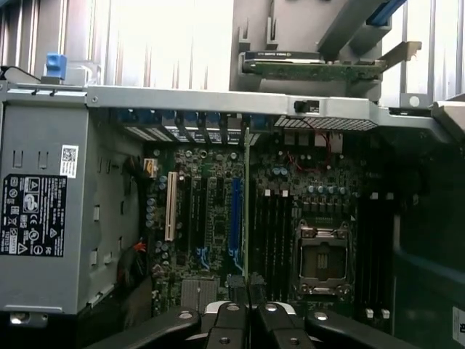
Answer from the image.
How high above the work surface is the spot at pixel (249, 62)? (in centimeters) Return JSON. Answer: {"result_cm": 6.8}
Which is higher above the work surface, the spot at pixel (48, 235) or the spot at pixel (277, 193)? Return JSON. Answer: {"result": "spot at pixel (48, 235)"}
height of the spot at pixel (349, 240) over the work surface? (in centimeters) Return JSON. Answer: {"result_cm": 0.0}
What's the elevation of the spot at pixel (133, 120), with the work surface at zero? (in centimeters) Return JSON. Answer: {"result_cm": 11.6}
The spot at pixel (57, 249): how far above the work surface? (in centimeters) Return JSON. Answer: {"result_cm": 14.4}
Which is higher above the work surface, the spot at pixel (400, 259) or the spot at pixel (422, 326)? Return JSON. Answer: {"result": "spot at pixel (422, 326)"}
